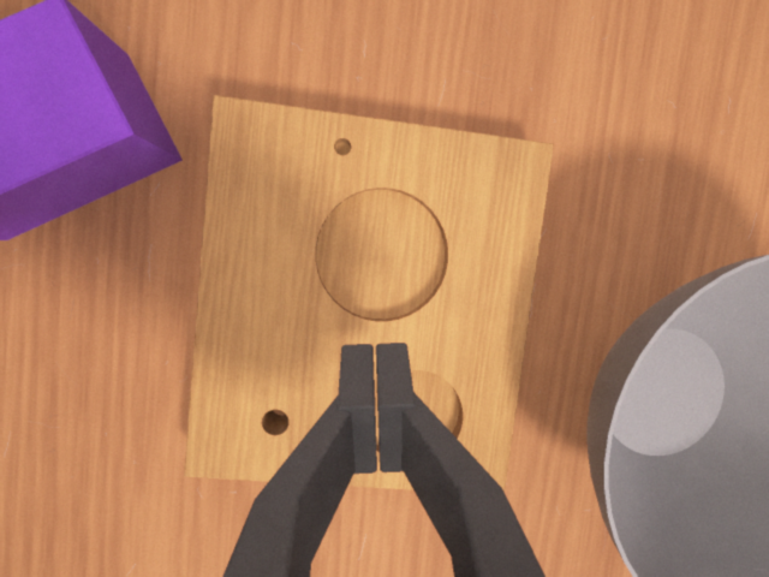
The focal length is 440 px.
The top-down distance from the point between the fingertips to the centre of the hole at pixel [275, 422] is 2 inches.
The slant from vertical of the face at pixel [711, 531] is 34 degrees.
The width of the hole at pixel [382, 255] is 2 inches.
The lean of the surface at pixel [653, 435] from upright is 90 degrees.
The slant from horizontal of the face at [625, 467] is 51 degrees.
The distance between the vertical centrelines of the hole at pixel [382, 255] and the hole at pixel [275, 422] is 3 inches.
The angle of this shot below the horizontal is 82 degrees.
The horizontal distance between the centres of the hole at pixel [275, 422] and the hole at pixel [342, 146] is 4 inches.
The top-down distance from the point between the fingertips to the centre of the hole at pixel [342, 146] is 3 inches.
